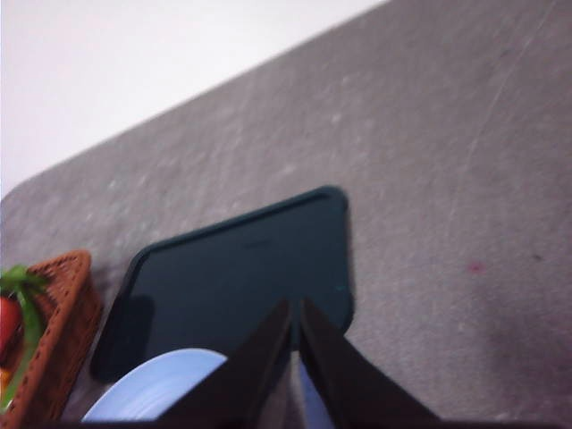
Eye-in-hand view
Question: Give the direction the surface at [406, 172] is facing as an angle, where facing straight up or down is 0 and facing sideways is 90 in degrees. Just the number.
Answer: 0

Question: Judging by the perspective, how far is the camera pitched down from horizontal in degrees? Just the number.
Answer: 38

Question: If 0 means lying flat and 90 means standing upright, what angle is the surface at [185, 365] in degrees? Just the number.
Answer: 60

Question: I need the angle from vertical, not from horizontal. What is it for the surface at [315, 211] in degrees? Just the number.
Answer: 89

